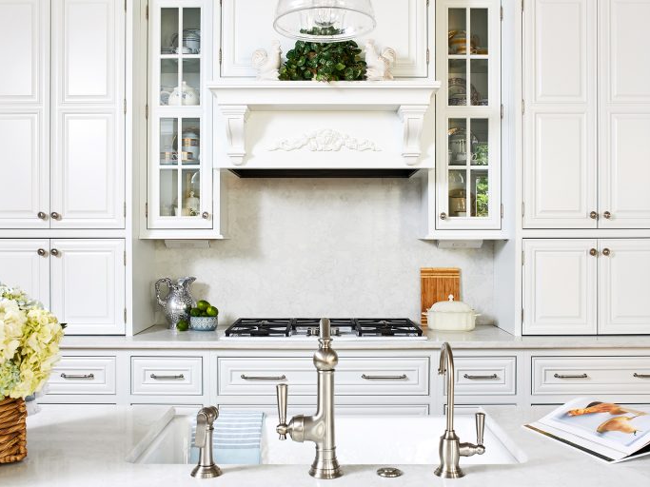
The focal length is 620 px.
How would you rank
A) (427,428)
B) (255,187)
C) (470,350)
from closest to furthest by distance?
(427,428), (470,350), (255,187)

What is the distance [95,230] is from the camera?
2.95 metres

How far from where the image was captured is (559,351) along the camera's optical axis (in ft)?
9.16

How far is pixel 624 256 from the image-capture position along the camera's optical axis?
2.94 metres

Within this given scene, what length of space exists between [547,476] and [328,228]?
223 cm

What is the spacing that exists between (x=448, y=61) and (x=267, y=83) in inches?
37.0

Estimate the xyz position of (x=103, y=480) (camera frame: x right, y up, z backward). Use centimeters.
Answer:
(-44, -47, -124)

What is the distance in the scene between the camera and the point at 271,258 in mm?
3377

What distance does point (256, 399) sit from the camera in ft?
9.16

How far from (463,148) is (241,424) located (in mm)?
1918

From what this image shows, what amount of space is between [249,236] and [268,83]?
89 centimetres

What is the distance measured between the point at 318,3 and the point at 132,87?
5.32 ft

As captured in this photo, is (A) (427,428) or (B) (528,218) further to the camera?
(B) (528,218)

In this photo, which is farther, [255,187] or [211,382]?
[255,187]

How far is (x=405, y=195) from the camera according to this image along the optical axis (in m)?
3.36

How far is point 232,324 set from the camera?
3.11 m

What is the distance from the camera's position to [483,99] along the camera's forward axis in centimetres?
311

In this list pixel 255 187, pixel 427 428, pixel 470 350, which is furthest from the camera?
pixel 255 187

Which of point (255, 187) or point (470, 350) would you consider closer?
point (470, 350)

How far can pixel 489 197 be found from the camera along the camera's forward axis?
3075 mm

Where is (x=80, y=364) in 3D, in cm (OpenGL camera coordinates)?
(-109, -54, -280)

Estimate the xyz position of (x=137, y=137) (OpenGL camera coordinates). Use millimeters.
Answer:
(-904, 512, -3015)

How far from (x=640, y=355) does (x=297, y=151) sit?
6.02ft
